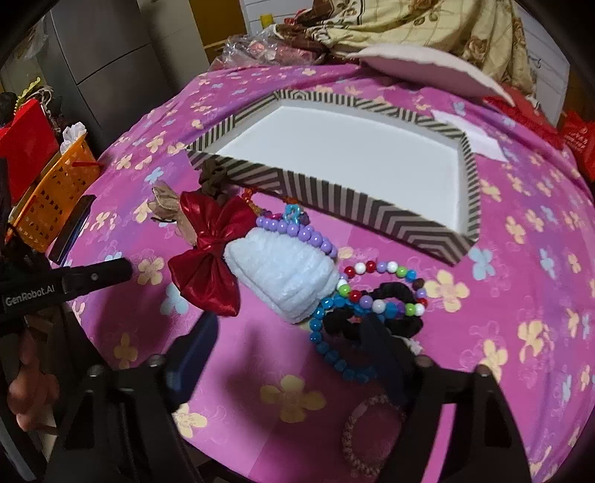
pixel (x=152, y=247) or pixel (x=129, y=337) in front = Pixel (x=129, y=337).
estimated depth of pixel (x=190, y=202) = 6.7 inches.
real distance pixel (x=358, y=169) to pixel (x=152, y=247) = 10.1 inches.
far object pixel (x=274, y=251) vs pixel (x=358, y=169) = Pixel (x=358, y=169).
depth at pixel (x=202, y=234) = 6.9 inches.
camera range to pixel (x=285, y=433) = 4.9 inches.
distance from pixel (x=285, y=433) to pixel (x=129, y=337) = 6.8 inches.
